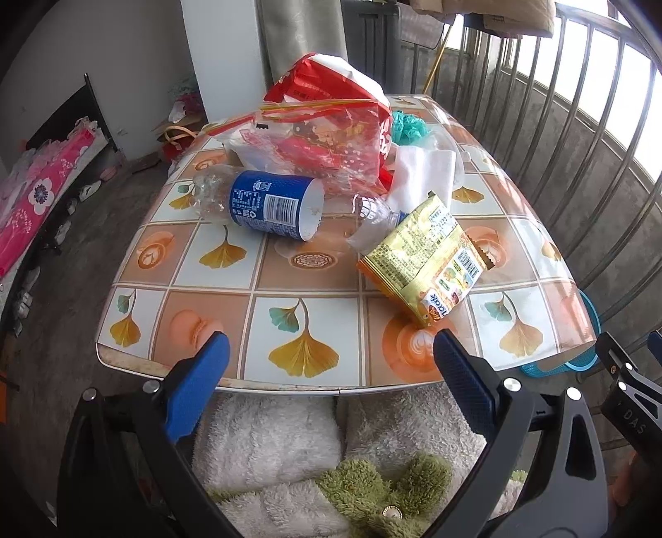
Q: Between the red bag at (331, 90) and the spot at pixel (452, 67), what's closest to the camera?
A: the red bag at (331, 90)
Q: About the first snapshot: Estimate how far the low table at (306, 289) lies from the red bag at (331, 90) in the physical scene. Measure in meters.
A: 0.21 m
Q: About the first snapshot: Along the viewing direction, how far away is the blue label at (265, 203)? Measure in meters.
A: 0.23 m
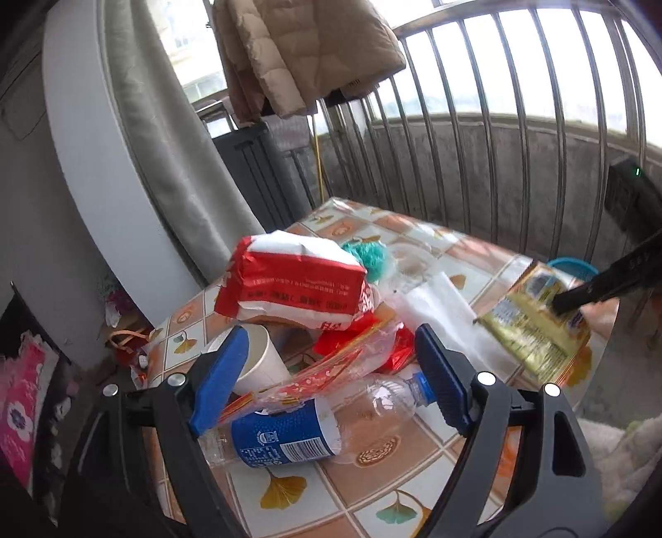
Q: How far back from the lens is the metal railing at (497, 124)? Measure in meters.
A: 0.67 m
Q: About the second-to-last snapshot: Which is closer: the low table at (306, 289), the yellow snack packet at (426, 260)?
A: the yellow snack packet
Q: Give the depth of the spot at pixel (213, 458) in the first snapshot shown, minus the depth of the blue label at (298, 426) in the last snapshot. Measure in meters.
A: 0.04 m
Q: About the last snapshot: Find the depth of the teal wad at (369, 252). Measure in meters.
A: 0.28 m
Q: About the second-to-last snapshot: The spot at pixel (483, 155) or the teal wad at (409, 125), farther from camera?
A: the spot at pixel (483, 155)
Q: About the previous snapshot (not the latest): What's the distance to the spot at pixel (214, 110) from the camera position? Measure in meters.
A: 0.91 m
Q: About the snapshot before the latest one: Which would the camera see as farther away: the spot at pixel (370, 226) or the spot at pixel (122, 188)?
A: the spot at pixel (122, 188)
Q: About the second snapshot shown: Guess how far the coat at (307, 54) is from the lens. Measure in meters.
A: 0.67 m
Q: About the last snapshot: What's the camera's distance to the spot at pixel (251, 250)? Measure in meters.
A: 0.19 m
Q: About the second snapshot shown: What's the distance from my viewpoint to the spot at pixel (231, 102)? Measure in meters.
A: 0.84 m
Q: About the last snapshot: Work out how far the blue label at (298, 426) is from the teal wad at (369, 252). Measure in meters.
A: 0.19 m
